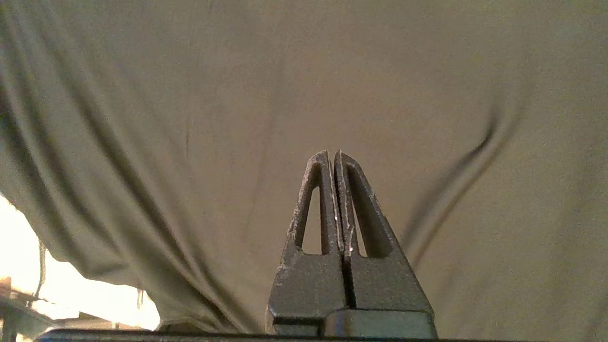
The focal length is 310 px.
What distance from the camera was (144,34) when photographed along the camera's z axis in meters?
0.226

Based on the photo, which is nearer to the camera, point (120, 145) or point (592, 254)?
point (592, 254)

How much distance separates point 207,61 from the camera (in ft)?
0.700

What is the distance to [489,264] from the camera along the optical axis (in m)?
0.175

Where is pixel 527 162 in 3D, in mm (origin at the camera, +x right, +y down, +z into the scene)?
(119, -5, 162)

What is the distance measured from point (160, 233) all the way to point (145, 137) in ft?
0.259

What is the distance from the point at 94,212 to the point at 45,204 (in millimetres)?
57

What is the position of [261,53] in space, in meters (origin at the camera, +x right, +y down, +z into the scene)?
(-0.029, -0.078, 0.200)

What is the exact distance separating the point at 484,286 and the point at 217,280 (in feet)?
0.605

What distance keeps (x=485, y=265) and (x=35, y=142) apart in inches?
14.87

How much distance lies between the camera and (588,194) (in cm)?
15.6

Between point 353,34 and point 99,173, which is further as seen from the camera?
point 99,173

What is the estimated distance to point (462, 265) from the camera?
17.9 centimetres

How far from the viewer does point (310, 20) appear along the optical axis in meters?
0.187

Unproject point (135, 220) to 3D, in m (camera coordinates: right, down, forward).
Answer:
(-0.145, 0.041, 0.260)

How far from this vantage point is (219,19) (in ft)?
0.675

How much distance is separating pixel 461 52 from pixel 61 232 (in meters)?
0.361

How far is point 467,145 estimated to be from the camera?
17.0 cm

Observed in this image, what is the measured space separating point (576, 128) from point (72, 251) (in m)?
0.398

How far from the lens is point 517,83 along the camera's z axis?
0.159m

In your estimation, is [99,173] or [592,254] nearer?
[592,254]
